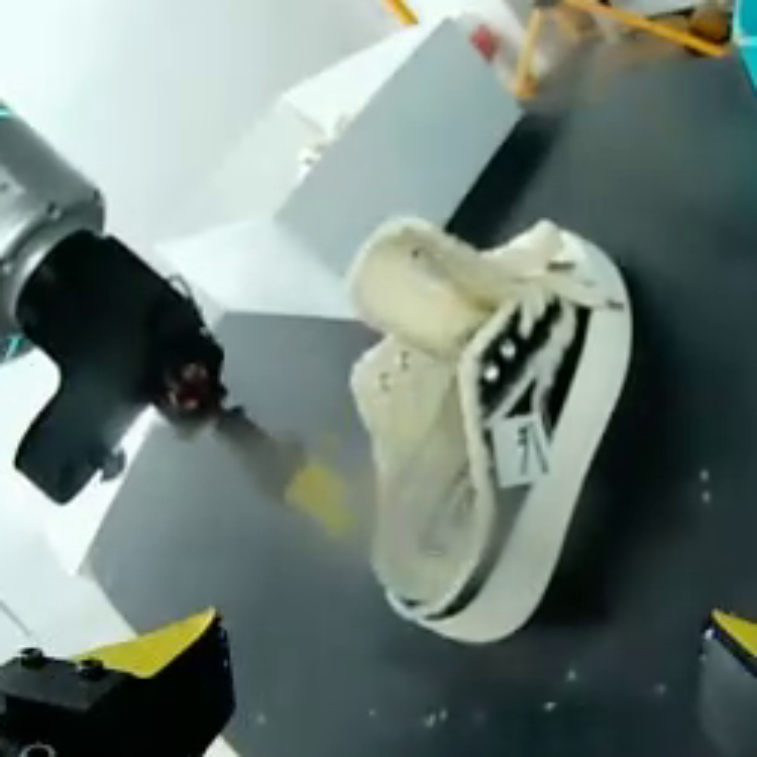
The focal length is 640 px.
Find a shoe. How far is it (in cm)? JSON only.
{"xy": [479, 413], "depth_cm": 29.8}
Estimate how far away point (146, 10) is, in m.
1.40
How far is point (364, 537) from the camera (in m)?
0.43
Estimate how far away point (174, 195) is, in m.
1.59
